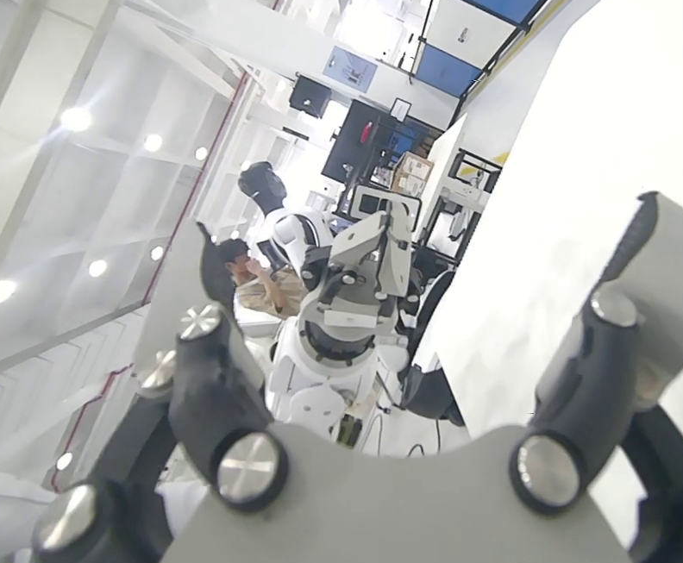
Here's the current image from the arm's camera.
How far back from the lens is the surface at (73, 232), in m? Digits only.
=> 5.32
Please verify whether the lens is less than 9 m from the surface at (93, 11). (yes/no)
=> Yes
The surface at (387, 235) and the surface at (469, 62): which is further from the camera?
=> surface at (469, 62)
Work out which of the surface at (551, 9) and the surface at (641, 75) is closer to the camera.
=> surface at (641, 75)
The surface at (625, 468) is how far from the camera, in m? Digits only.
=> 0.21
